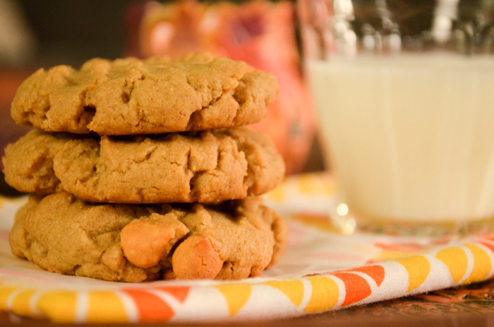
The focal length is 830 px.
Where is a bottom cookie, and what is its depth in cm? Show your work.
Position in the image: (147, 238)
Edge pixels: (9, 236), (286, 242)
Size in the image = sqrt((286 - 9)**2 + (242 - 236)**2) = 277 px
Actual size ~ 6.7 cm
Depth = focal length * actual size / size in the image = 830 * 6.7 / 277 = 20.1 cm
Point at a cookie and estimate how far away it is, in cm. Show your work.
Position in the image: (147, 165)
Edge pixels: (5, 165), (283, 167)
Size in the image = sqrt((283 - 5)**2 + (167 - 165)**2) = 278 px
Actual size ~ 6.7 cm
Depth = focal length * actual size / size in the image = 830 * 6.7 / 278 = 20.0 cm
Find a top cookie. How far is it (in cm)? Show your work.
Position in the image: (144, 96)
Edge pixels: (12, 102), (277, 90)
Size in the image = sqrt((277 - 12)**2 + (102 - 90)**2) = 265 px
Actual size ~ 6.3 cm
Depth = focal length * actual size / size in the image = 830 * 6.3 / 265 = 19.7 cm
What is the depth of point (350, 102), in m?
0.282
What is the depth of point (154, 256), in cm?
19.2
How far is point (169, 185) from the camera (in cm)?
19.4
